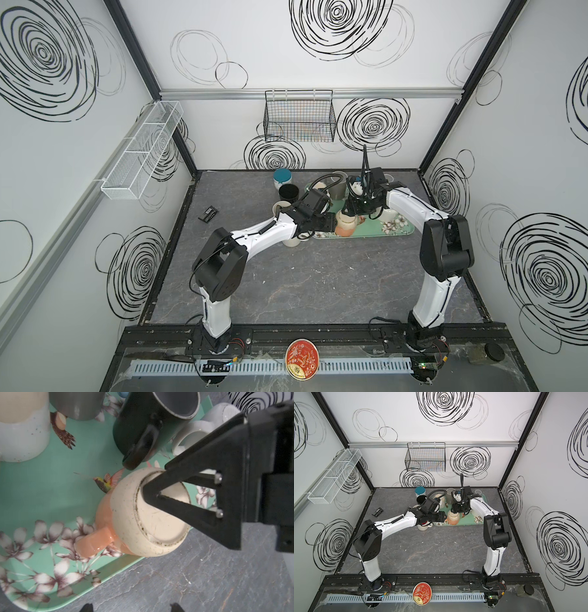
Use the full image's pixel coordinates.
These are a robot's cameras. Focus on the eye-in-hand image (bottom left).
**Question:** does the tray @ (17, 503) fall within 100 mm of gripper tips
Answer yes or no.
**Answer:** no

